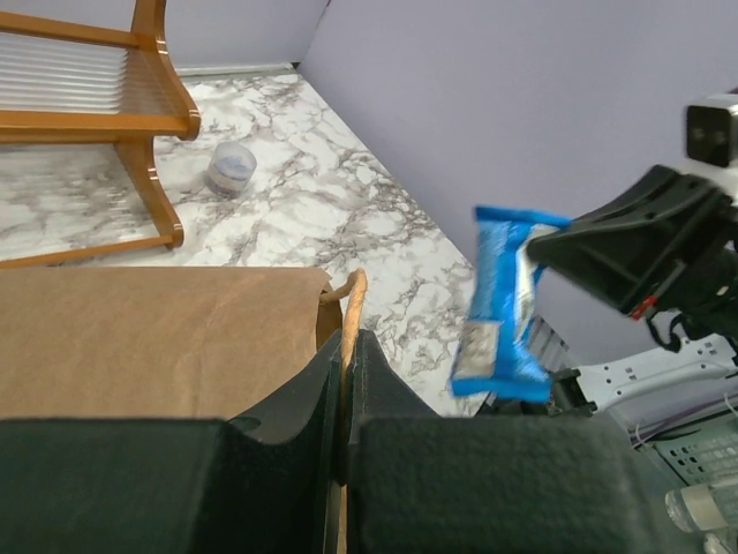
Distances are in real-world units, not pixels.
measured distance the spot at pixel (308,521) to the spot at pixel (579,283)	12 inches.
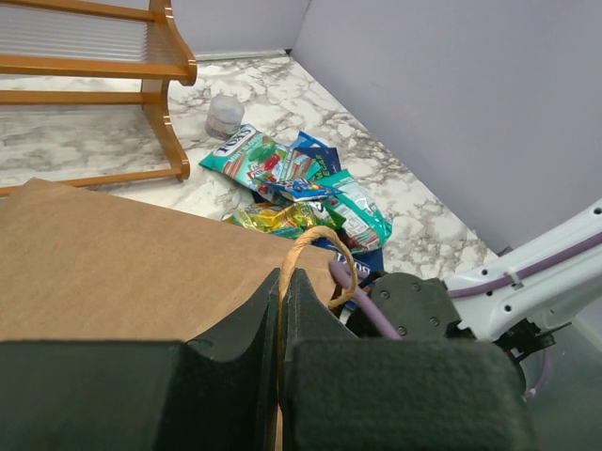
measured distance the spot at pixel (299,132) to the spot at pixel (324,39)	14 inches.
